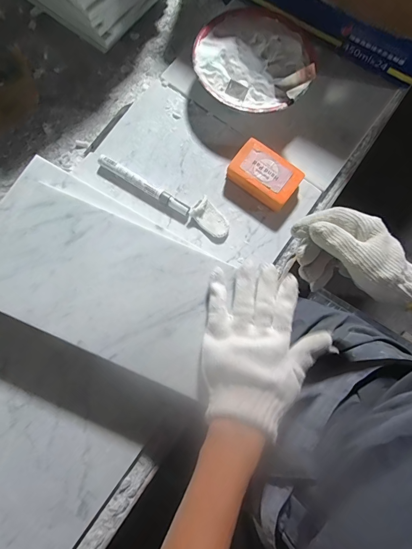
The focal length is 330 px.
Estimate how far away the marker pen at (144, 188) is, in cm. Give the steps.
Edges: (98, 158), (189, 213)
Real size parallel to the image plane ≈ 14.8 cm
Size in pixels = sqrt((189 - 98)^2 + (213 - 158)^2) = 106 px
Depth = focal length * real size / size in pixels = 330 * 14.8 / 106 = 46.1 cm
